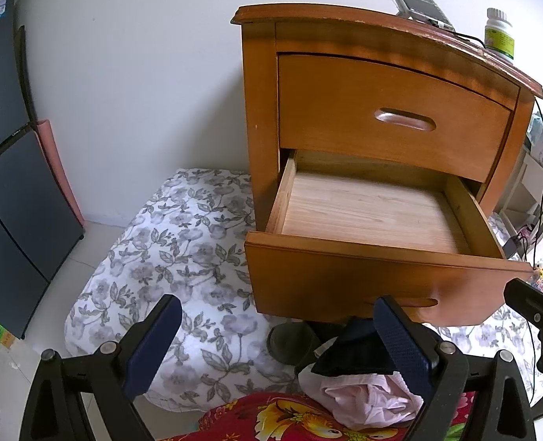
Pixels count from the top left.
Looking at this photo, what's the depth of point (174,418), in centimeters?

28.7 cm

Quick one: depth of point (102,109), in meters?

0.789 m

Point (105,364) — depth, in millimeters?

55 mm

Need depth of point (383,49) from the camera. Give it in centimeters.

22.8 cm

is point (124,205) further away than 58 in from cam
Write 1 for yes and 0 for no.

0

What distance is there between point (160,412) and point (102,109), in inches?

43.8 in

